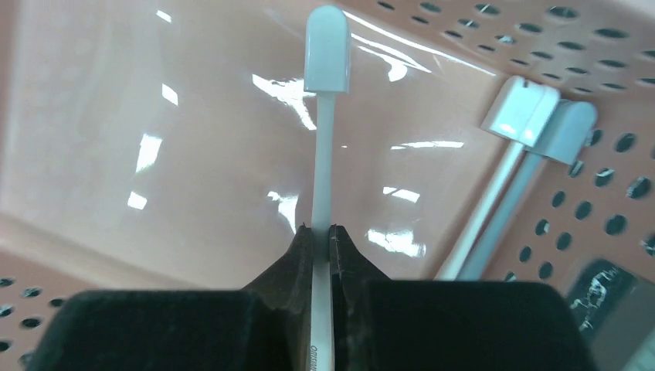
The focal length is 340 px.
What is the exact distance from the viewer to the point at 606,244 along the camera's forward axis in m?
0.118

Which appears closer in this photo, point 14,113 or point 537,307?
point 537,307

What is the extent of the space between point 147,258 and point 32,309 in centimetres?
5.5

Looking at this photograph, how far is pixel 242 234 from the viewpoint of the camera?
184mm

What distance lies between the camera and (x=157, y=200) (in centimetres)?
18.2

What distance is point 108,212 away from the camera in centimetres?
18.5

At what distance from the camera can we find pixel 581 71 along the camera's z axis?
121 mm

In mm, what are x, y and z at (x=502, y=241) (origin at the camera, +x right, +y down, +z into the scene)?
(88, 27, 168)

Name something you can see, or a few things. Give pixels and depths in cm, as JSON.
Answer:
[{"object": "pink perforated basket", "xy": [587, 46], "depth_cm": 10.3}, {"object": "white toothbrush", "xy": [325, 93], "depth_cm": 11.7}]

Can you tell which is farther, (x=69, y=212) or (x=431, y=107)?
(x=69, y=212)

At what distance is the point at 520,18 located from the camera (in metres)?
0.103

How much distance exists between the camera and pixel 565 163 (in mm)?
145

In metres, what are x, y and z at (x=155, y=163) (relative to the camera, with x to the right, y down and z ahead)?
(-0.091, -0.013, 0.177)

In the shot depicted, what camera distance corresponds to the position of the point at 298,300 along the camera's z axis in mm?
68

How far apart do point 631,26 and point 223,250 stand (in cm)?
18.6

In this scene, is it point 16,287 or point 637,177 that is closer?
point 637,177

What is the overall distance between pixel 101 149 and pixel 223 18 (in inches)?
3.73

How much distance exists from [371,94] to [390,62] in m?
0.017
